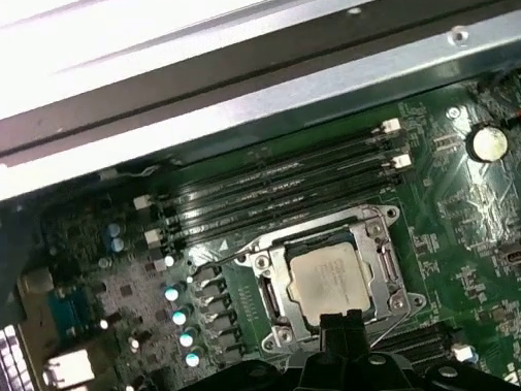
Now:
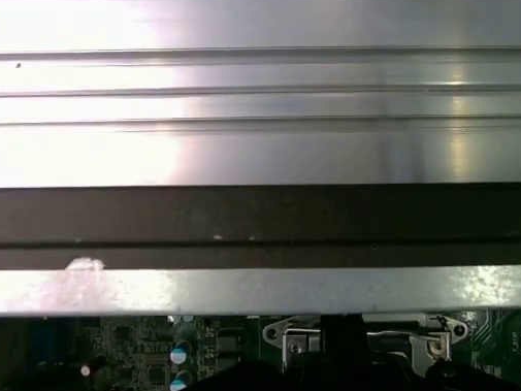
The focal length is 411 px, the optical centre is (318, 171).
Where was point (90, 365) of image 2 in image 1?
[107, 319]
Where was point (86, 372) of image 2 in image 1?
[105, 325]
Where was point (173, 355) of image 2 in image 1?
[167, 294]
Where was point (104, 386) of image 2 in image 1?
[125, 335]
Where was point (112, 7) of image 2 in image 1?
[38, 34]
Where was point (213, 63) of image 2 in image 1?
[135, 56]
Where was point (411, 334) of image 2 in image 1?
[351, 226]
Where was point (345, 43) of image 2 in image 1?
[239, 5]
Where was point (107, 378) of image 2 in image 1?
[125, 327]
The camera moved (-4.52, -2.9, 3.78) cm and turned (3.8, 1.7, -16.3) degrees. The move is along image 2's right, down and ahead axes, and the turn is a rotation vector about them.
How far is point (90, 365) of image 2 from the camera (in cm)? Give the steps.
Same point in image 1: (107, 319)
Lens distortion: small
With the camera's turn undone = (107, 319) rotated by (-3.8, -1.7, 16.3) degrees = (48, 283)
Disparity in y = 283 − 365 = -82 px
Pixels from centre = 283 − 171 = 112 px
Depth = (focal length × move down − pixels from centre × move ahead) ÷ disparity = (411 × (-2.9) − 112 × 3.78) ÷ (-82) = (-1191.9 − 423.36) ÷ (-82) = -1615.26 ÷ (-82) = 19.7 cm
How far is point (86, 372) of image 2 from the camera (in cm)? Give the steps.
Same point in image 1: (105, 325)
Lens distortion: small
With the camera's turn undone = (105, 325) rotated by (-3.8, -1.7, 16.3) degrees = (44, 288)
Disparity in y = 288 − 372 = -84 px
Pixels from centre = 288 − 171 = 117 px
Depth = (focal length × move down − pixels from centre × move ahead) ÷ disparity = (411 × (-2.9) − 117 × 3.78) ÷ (-84) = (-1191.9 − 442.26) ÷ (-84) = -1634.16 ÷ (-84) = 19.5 cm
